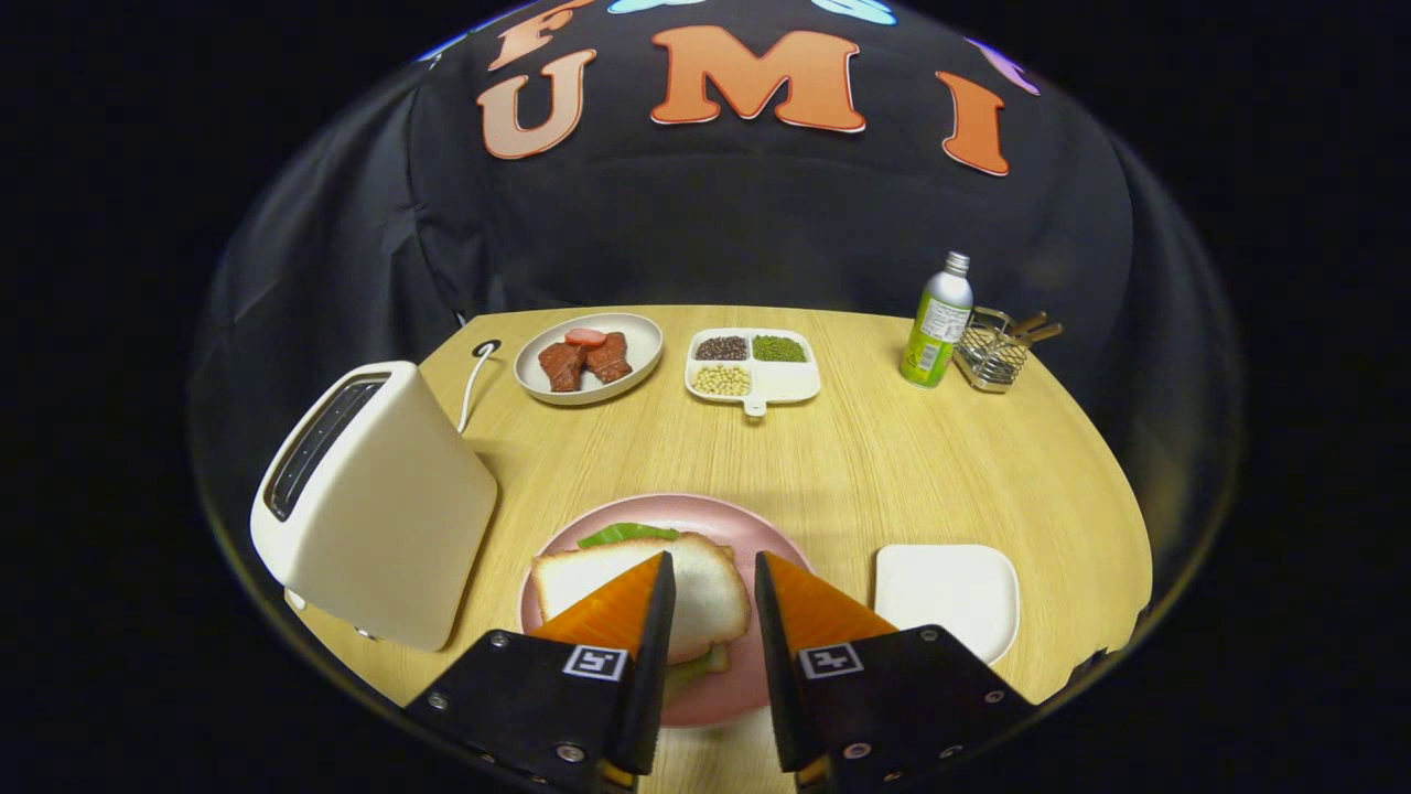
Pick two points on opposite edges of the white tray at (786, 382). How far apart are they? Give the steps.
Real span ≈ 16.3 cm
Edges: (685, 372), (818, 372)
Span in the image = 818 - 685 = 133 px
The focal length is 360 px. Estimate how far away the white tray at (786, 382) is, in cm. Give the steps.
Distance = focal length × real span / span in the image = 360 × 16.3 / 133 = 44.1 cm
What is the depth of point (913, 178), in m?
0.435
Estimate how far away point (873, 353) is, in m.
0.492
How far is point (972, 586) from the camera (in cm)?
20.0
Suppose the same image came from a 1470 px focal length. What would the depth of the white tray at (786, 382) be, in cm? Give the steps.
Distance = focal length × real span / span in the image = 1470 × 16.3 / 133 = 180.2 cm
